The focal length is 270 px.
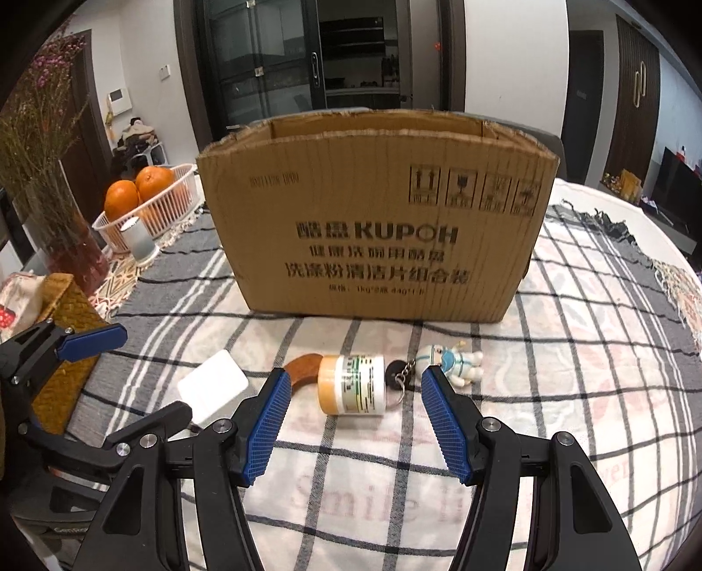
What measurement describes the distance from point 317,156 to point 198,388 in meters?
0.177

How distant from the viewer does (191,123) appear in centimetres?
117.5

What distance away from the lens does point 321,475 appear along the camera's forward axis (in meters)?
0.148

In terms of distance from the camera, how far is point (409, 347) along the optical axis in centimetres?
21.2

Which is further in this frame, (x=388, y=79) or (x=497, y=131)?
(x=388, y=79)

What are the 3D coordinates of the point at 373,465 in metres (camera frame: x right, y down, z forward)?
(0.012, 0.105, 0.152)

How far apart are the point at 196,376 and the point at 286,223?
13.3cm

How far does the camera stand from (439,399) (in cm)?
9.5

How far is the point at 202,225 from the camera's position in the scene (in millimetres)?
388

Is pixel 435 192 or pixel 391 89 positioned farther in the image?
pixel 391 89

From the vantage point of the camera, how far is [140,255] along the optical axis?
0.321 metres

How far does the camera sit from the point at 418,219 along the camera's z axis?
154 millimetres

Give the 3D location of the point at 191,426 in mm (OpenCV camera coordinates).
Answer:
(-129, 98, 169)

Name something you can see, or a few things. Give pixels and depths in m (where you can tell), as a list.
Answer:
- open cardboard box (377, 229): 0.162 m
- tan lid (328, 385): 0.155 m
- small grey cylinder (141, 242): 0.313 m
- white basket (171, 215): 0.395 m
- woven tan box (60, 395)

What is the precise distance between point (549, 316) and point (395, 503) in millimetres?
218

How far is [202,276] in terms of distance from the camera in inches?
11.55

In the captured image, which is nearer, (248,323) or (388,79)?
(248,323)

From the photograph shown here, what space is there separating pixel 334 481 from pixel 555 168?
23.5cm
